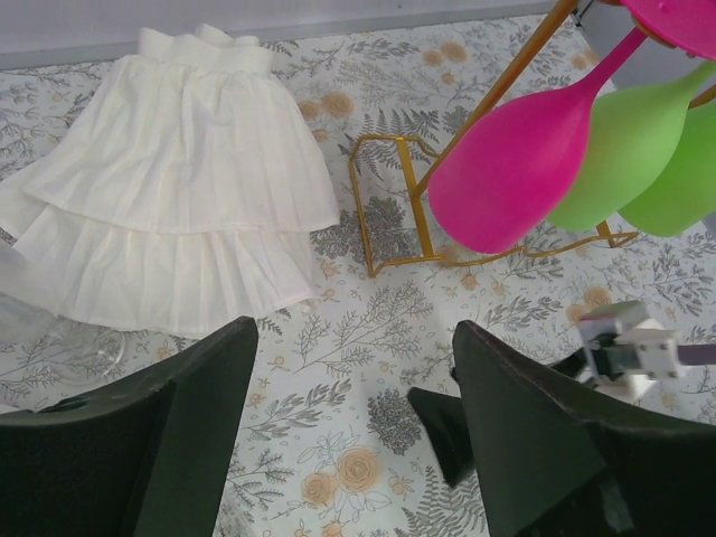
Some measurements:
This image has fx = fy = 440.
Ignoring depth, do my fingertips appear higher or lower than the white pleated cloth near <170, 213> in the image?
Lower.
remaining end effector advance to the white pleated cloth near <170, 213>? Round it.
0.23 meters.
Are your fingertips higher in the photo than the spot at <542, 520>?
Yes.
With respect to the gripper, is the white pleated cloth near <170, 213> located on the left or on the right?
Left.
